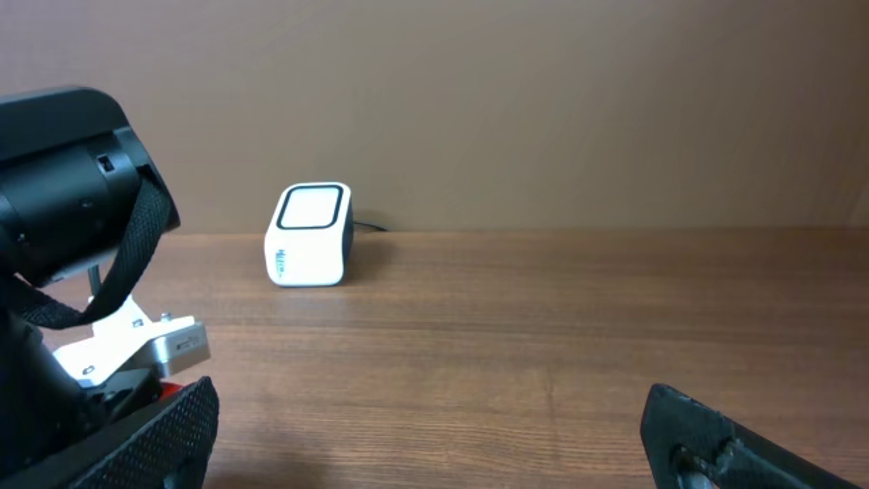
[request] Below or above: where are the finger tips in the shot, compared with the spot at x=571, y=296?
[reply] Below
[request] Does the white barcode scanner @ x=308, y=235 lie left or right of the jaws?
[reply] left
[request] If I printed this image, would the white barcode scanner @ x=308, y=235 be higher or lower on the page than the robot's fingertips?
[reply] Higher
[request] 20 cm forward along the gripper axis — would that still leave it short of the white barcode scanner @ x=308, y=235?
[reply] Yes
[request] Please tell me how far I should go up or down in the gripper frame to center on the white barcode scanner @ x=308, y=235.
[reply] Down: 12.6 cm
